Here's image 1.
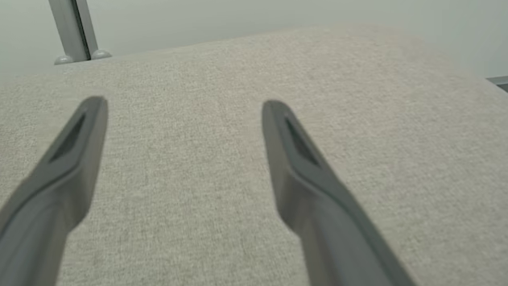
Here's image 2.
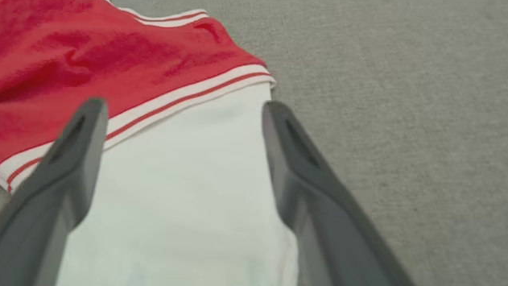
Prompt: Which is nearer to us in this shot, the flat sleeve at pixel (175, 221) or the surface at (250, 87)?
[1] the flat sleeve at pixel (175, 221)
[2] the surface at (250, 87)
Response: [1] the flat sleeve at pixel (175, 221)

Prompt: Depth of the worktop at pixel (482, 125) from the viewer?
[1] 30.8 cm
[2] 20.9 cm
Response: [2] 20.9 cm

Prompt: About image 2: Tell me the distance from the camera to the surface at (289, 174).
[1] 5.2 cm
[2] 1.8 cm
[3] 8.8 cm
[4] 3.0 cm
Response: [3] 8.8 cm

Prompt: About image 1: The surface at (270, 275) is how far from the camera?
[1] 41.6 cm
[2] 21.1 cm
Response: [2] 21.1 cm

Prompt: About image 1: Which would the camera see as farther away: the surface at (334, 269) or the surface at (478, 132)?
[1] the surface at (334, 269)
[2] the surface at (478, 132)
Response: [2] the surface at (478, 132)

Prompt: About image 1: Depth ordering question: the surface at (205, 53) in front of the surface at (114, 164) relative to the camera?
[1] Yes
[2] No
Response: [2] No

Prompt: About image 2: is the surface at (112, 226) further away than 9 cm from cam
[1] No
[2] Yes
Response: [2] Yes

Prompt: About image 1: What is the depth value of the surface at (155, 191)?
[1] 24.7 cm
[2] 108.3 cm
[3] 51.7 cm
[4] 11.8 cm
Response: [1] 24.7 cm

